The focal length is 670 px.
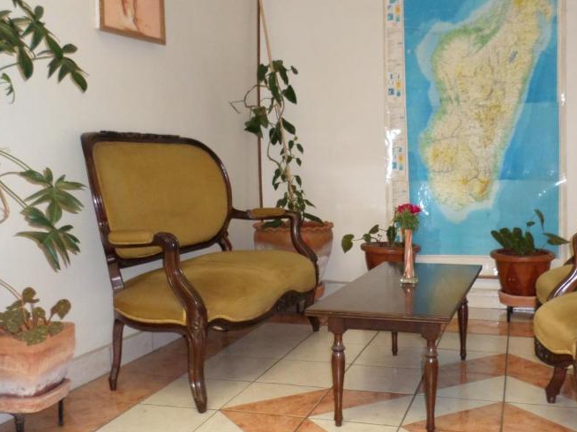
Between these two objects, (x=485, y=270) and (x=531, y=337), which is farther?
(x=485, y=270)

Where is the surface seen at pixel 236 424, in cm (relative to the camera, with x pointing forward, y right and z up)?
(256, -19, -79)

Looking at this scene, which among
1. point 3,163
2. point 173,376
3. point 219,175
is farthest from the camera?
point 219,175

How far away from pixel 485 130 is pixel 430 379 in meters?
2.39

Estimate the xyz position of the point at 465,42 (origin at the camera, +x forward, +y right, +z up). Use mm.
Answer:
(4327, 1176, 1154)

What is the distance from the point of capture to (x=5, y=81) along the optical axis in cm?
259

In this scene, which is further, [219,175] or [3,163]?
[219,175]

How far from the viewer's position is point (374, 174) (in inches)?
182

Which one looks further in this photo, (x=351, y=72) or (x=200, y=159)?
(x=351, y=72)

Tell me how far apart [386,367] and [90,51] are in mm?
2042

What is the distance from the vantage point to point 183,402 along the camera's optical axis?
2.83 metres

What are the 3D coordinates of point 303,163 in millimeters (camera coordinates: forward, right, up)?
(4787, 113, 378)

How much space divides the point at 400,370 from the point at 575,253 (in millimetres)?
1020

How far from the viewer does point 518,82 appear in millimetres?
4226

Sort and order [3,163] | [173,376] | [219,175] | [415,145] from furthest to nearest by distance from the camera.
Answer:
[415,145] > [219,175] > [173,376] > [3,163]

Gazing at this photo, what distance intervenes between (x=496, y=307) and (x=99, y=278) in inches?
98.8

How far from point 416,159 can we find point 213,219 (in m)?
1.58

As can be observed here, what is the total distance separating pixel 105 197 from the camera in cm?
298

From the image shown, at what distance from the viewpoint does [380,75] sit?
4.54 m

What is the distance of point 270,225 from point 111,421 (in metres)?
1.84

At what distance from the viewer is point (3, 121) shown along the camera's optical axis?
2.69 meters

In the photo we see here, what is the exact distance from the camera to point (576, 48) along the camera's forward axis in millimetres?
4103

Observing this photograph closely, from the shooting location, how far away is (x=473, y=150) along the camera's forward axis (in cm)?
435
